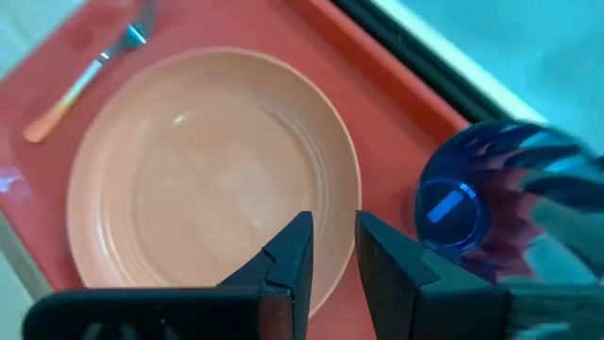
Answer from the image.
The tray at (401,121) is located 7.3 in from the end effector's fingertips.
